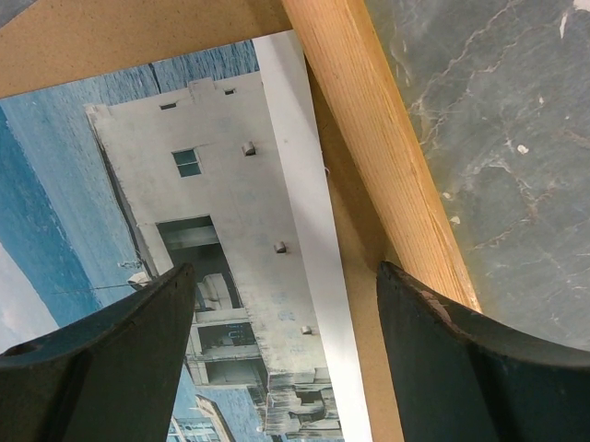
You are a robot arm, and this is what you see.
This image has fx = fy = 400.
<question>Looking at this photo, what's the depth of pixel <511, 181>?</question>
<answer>roughly 5.3 in</answer>
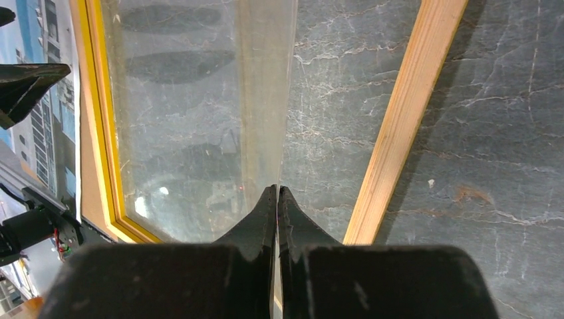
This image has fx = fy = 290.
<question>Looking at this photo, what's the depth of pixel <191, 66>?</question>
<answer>roughly 9.8 in</answer>
